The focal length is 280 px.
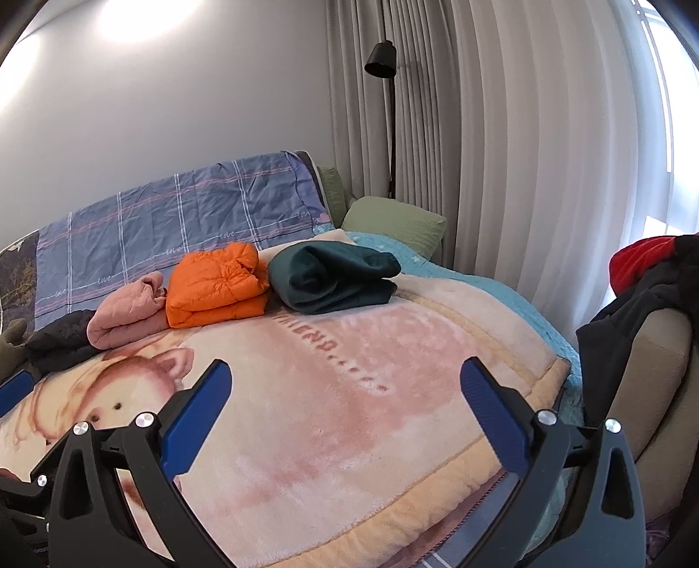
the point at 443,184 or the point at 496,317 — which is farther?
the point at 443,184

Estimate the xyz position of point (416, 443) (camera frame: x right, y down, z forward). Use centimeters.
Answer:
(8.2, 19.5, 28.8)

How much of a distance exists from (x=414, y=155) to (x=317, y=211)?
0.54 metres

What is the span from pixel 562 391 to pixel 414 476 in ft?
1.24

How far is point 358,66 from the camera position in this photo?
3.832 feet

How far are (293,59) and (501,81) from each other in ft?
4.05

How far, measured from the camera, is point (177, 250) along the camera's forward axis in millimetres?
1010

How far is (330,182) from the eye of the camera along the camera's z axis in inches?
57.84

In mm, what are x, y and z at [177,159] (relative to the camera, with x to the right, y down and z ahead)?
(-864, -624, 1083)

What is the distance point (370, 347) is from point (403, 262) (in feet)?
1.71

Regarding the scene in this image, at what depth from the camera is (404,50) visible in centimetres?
89.1

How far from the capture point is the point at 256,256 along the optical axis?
0.64 metres

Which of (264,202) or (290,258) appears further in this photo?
(264,202)

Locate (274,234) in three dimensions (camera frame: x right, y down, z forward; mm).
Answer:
(-339, -222, 1204)

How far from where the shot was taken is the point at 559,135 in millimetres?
609

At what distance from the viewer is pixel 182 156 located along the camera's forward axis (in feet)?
3.60

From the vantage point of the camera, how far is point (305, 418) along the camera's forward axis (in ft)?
1.09

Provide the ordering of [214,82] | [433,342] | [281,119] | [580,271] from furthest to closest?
[281,119], [214,82], [580,271], [433,342]

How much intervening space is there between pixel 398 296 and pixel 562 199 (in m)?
0.68

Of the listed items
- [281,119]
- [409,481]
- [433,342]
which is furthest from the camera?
[281,119]

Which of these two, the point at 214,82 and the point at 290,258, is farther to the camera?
the point at 214,82

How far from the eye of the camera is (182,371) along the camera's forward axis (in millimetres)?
407

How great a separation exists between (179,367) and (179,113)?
1.32 metres
